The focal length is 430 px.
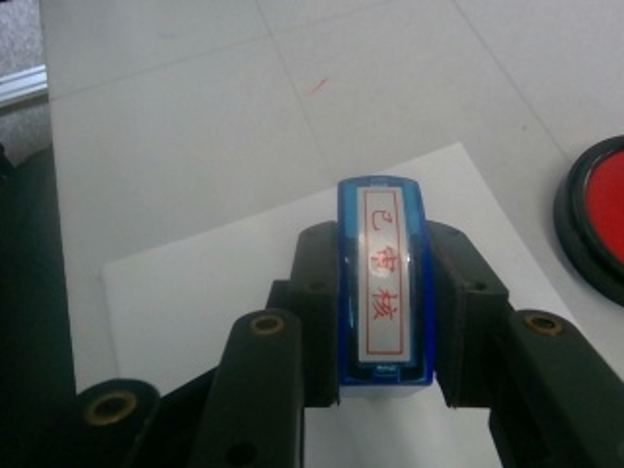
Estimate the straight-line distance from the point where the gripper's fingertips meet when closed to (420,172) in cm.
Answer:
7.0

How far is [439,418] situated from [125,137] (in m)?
0.166

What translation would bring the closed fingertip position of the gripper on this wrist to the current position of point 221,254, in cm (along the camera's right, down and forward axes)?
(-5.0, 0.1, 4.9)

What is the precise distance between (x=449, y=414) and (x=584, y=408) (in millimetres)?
90

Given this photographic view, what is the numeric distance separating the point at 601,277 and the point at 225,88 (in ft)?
0.554

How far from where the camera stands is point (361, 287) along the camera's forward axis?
8.2 centimetres

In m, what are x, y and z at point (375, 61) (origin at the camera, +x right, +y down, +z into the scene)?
(0.030, -0.080, 0.194)

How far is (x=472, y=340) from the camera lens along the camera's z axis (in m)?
0.071

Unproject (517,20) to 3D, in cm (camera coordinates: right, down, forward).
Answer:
(10.0, -10.4, 19.8)

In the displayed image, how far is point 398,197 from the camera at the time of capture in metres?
0.090

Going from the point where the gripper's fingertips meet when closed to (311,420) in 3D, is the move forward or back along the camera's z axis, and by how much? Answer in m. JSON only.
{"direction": "forward", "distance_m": 0.023}

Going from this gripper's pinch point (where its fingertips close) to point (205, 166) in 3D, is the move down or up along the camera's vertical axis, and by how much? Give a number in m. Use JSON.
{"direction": "up", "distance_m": 0.034}

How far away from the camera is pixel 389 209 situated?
8.8cm

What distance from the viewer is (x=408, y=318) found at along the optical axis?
0.081 meters

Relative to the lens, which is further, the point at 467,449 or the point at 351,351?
the point at 467,449

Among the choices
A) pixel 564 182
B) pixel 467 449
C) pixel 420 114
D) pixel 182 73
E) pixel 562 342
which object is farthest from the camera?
pixel 182 73

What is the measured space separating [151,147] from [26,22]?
152.4cm

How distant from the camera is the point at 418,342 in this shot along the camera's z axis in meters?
0.081

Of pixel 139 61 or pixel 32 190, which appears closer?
pixel 139 61

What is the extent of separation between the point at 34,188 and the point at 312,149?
0.208 metres

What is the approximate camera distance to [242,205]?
0.169 m

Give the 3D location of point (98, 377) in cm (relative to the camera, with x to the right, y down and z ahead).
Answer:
(-7.1, 4.8, 14.7)

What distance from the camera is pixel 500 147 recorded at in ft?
0.556

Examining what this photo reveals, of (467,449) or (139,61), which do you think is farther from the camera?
(139,61)

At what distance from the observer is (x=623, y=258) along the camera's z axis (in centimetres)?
13.3

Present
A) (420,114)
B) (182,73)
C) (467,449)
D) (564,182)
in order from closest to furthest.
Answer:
(467,449) → (564,182) → (420,114) → (182,73)

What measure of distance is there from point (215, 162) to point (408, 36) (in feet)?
0.360
